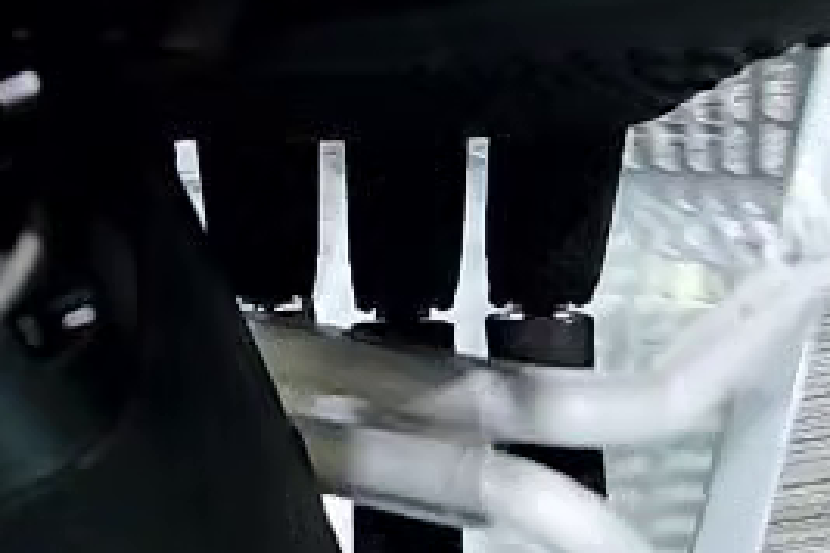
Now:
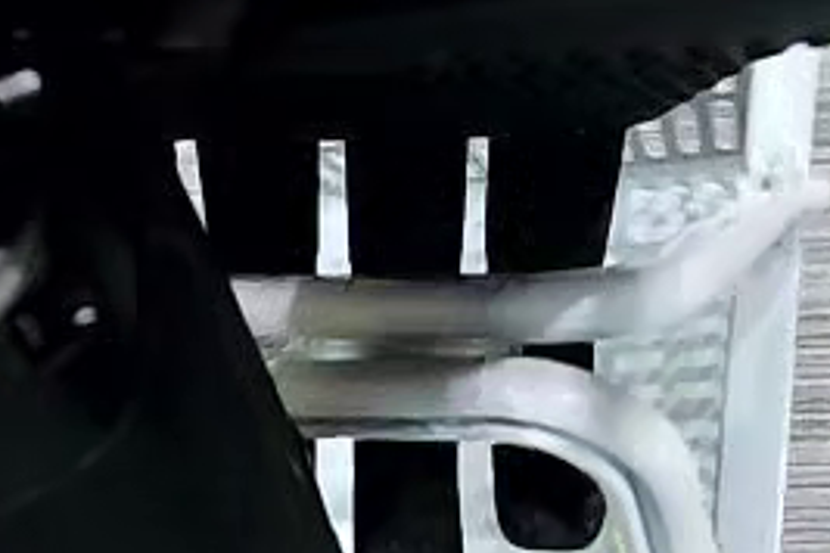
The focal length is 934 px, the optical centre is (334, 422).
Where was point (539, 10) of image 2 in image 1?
on the gripper
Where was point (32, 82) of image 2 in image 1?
on the gripper
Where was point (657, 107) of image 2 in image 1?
on the gripper
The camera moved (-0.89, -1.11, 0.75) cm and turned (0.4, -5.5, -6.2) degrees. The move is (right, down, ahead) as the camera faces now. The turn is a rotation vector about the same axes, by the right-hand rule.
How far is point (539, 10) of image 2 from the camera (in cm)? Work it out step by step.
Match in image 1: it moves with the camera, so can't triangulate
Depth ≈ 5.4 cm
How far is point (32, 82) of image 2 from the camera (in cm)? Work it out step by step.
Match in image 1: it moves with the camera, so can't triangulate
Depth ≈ 5.8 cm
